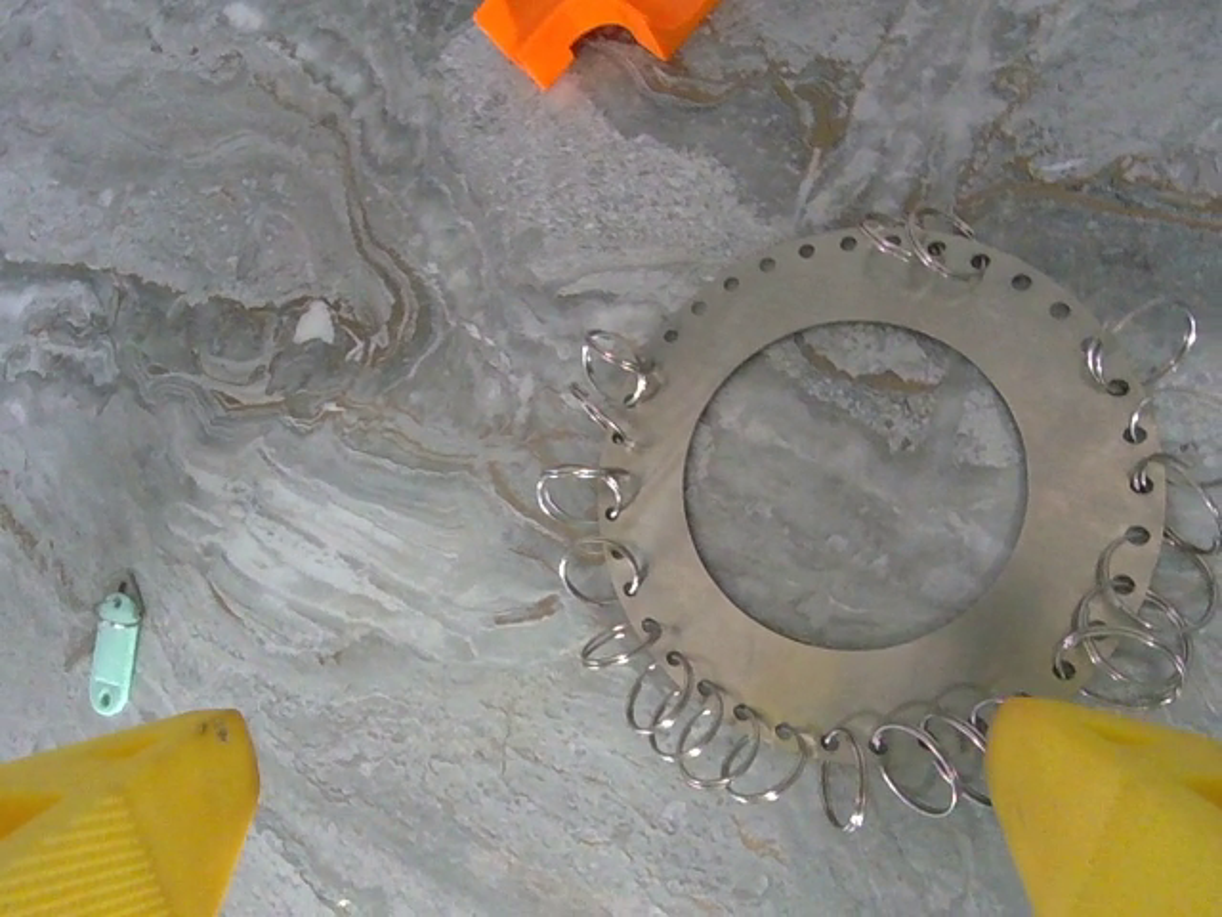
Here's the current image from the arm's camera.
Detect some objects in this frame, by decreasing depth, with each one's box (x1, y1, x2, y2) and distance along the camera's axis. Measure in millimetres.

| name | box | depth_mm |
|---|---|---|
| mint green key tag | [90, 592, 143, 716] | 300 |
| silver key ring | [580, 329, 653, 409] | 233 |
| silver key ring | [558, 537, 645, 608] | 223 |
| silver key ring | [537, 464, 630, 523] | 220 |
| silver key ring | [580, 619, 663, 671] | 208 |
| silver key ring | [624, 650, 695, 736] | 204 |
| silver key ring | [859, 212, 913, 262] | 202 |
| silver key ring | [905, 206, 983, 281] | 199 |
| silver key ring | [678, 705, 762, 789] | 193 |
| silver key ring | [819, 726, 867, 833] | 184 |
| metal ring plate | [600, 231, 1165, 734] | 182 |
| silver key ring | [1086, 298, 1197, 390] | 175 |
| silver key ring | [1130, 453, 1222, 556] | 166 |
| silver key ring | [1054, 625, 1188, 709] | 158 |

